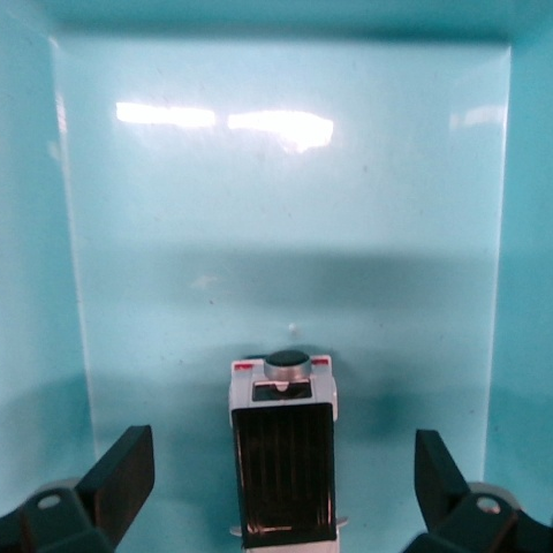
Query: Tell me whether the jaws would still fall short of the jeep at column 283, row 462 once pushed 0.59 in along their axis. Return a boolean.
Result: True
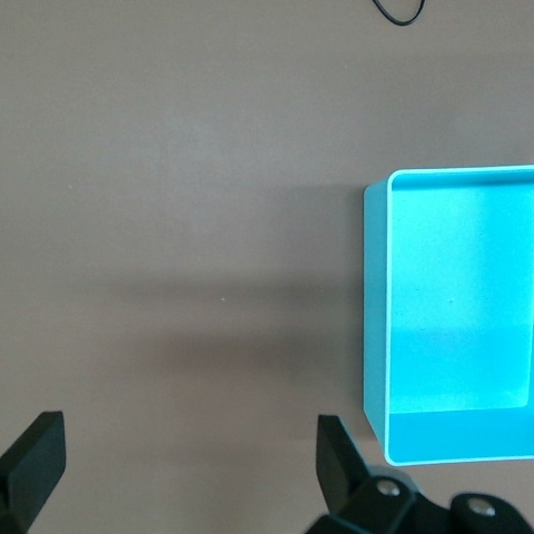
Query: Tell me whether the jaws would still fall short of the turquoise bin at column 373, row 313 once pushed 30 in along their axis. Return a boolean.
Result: False
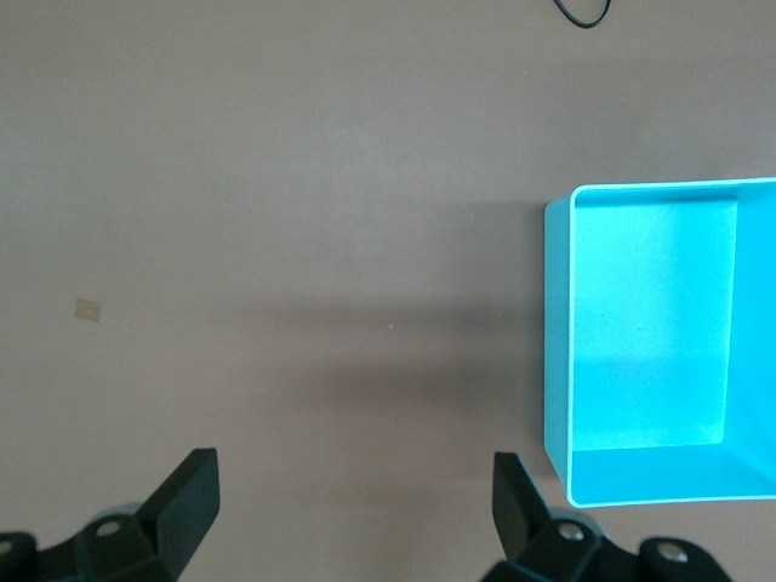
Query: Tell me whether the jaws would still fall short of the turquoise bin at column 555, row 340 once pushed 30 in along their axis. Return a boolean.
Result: False
